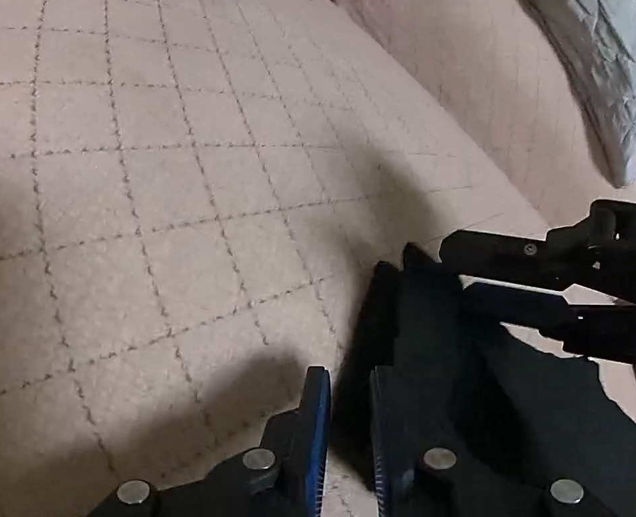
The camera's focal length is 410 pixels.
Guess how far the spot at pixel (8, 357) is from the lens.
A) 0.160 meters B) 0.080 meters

B) 0.080 meters

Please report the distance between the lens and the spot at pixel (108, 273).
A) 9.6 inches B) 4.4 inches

B) 4.4 inches

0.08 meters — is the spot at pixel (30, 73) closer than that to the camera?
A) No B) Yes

A) No

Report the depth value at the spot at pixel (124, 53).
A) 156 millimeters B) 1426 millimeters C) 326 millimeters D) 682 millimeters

A) 156 millimeters

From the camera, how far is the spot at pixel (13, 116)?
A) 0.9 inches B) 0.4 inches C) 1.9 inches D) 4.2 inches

D) 4.2 inches

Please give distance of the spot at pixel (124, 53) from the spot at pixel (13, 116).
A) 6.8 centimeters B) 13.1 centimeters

A) 6.8 centimeters

